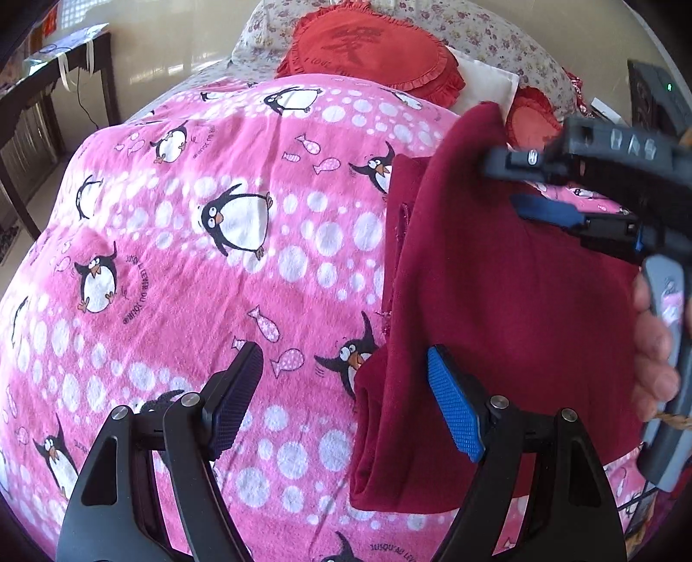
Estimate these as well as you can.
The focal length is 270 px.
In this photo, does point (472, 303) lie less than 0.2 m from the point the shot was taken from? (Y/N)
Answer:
Y.
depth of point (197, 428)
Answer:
Approx. 0.062 m.
